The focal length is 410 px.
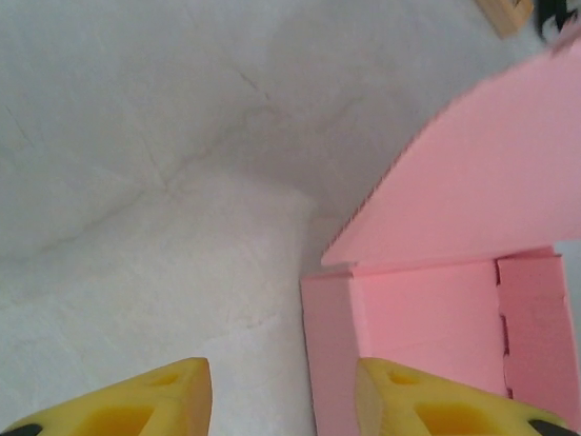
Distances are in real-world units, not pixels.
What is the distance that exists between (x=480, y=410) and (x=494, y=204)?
0.108 metres

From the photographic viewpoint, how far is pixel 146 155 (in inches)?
6.83

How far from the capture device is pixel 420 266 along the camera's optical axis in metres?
0.232

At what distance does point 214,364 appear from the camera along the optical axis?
0.583ft

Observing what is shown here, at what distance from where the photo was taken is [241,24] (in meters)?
0.202

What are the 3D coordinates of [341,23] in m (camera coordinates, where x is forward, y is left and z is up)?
(0.233, -0.029, 0.109)

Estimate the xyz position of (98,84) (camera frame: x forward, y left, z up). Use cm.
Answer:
(16.7, 7.9, 5.5)

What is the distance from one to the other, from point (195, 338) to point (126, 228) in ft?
0.180

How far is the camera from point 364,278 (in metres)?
0.219

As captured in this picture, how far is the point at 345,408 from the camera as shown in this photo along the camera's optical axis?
0.174m

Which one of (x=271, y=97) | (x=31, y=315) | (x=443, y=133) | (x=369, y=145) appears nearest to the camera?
(x=443, y=133)

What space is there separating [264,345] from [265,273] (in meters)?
0.033

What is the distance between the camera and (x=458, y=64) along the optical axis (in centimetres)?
27.8

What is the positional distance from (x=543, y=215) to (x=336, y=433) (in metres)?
0.134

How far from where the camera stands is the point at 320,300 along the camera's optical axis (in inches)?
7.32

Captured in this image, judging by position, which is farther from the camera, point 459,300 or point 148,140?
point 459,300

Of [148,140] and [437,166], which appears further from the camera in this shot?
[148,140]

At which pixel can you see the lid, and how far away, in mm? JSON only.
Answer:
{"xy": [506, 171], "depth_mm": 137}
